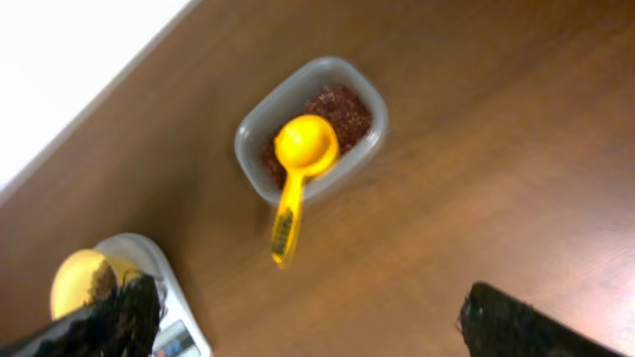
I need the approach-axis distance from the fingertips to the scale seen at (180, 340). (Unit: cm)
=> around 21.9 cm
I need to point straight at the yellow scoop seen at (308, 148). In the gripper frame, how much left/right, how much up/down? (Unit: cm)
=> 0.9 cm left, 4.5 cm down
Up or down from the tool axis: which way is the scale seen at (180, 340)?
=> down
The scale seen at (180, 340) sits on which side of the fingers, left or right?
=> left
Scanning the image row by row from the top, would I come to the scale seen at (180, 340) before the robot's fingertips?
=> no
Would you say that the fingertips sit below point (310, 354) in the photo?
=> no
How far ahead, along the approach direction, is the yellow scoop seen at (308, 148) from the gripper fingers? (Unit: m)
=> around 0.261 m
